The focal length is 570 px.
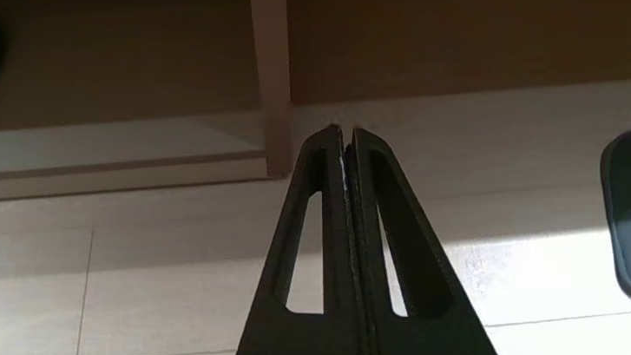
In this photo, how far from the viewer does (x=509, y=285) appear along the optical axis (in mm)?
772

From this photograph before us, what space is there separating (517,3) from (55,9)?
83.1 centimetres

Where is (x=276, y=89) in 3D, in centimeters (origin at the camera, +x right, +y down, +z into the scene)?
(-4.8, -10.8, 69.4)

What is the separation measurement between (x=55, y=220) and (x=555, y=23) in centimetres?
91.6

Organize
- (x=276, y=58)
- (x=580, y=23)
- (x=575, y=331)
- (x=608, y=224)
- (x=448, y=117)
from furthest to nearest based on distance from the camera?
(x=580, y=23), (x=448, y=117), (x=608, y=224), (x=575, y=331), (x=276, y=58)

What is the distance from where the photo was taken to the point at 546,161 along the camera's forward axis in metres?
0.878

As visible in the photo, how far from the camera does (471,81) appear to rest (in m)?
0.963

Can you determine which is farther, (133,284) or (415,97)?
(415,97)

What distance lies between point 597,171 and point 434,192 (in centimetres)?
25.5

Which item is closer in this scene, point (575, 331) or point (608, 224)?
point (575, 331)

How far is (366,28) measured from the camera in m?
1.029

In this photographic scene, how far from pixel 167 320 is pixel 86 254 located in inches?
6.20

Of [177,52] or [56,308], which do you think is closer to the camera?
[56,308]

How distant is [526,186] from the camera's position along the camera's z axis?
0.855 m

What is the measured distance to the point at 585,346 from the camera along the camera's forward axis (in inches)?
28.71

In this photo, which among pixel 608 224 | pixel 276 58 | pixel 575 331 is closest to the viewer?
pixel 276 58

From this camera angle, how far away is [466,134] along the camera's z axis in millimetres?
905

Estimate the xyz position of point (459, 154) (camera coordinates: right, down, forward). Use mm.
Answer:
(223, -36, 885)

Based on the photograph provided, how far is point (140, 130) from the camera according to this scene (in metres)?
0.812

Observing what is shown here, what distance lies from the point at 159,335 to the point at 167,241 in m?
0.135

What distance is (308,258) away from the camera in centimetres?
73.4

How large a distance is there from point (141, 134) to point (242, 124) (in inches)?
5.75

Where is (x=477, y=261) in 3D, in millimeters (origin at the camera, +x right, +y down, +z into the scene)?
(224, 116, 789)
